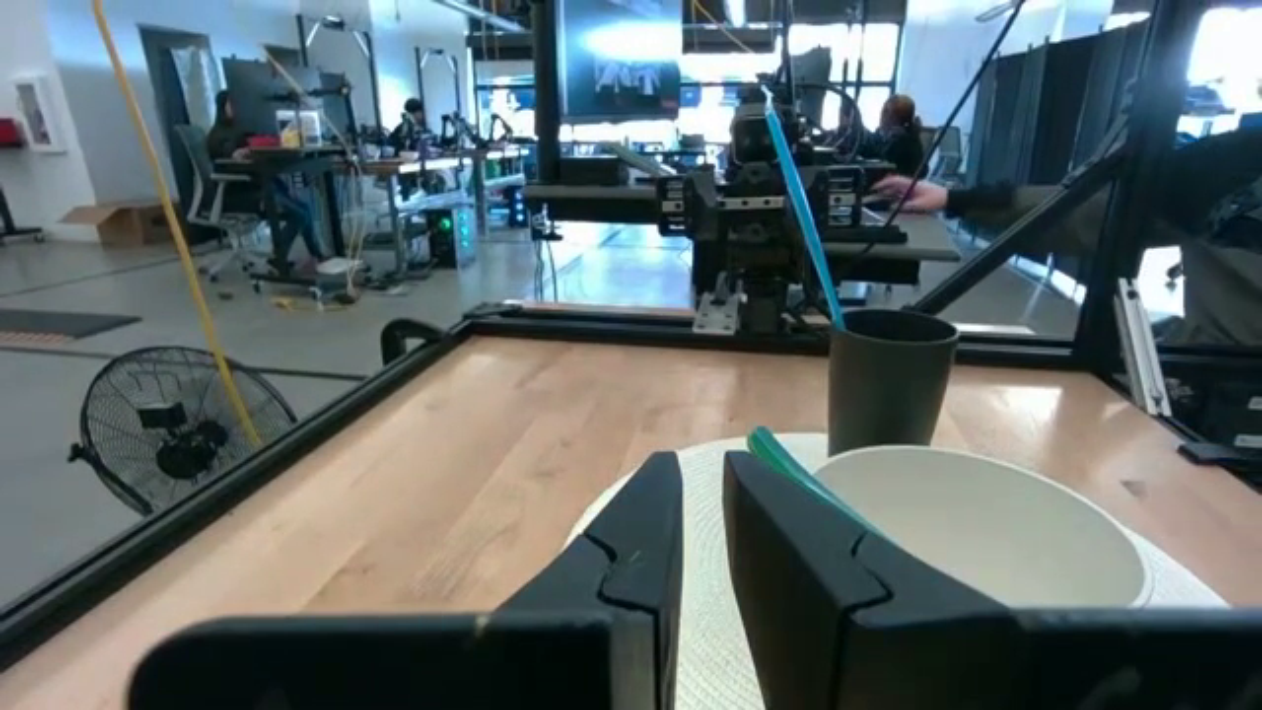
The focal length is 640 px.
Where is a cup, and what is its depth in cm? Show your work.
Location: (892, 354)
Edge pixels: (829, 382), (947, 382)
Size in pixels = 947 − 829 = 118 px
True size ≈ 6.9 cm
Depth = focal length × true size / size in pixels = 640 × 6.9 / 118 = 37.4 cm
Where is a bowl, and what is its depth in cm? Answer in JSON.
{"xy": [971, 511], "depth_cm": 35.1}
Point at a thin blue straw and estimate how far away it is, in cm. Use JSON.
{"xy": [795, 188], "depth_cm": 51.4}
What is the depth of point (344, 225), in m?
4.73
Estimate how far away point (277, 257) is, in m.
4.51
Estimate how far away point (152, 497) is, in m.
1.70
